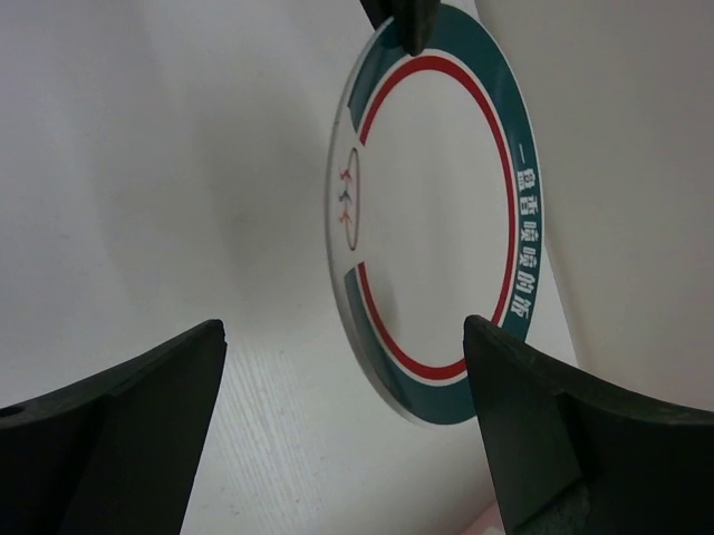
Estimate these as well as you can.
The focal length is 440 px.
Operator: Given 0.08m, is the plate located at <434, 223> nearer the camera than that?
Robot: No
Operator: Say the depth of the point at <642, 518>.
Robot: About 0.061m from the camera.
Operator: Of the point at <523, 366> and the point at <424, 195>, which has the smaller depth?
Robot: The point at <523, 366> is closest.
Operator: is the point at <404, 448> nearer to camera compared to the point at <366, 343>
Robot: No
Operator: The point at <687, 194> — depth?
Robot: The camera is 0.415m from the point at <687, 194>.
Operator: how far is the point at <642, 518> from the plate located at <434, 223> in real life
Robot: Estimated: 0.135m.
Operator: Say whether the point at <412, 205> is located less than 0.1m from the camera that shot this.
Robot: No
